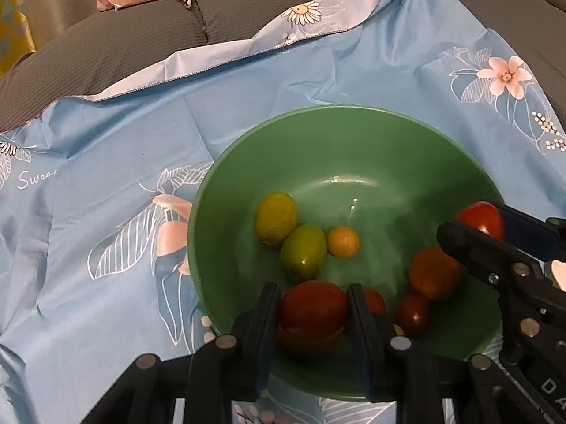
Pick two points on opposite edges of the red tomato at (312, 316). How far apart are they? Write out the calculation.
Real span ≈ 2.4 cm
Endpoints: (312, 280), (312, 338)
Apparent span = 338 − 280 = 58 px
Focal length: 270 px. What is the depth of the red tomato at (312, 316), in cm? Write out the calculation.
Distance from the camera = focal length × real span ÷ apparent span = 270 × 2.4 ÷ 58 = 11.2 cm
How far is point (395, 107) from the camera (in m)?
0.358
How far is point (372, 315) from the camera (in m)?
0.092
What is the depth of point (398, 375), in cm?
6.7
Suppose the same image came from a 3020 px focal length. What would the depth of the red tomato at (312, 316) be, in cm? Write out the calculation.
Distance from the camera = focal length × real span ÷ apparent span = 3020 × 2.4 ÷ 58 = 125.0 cm
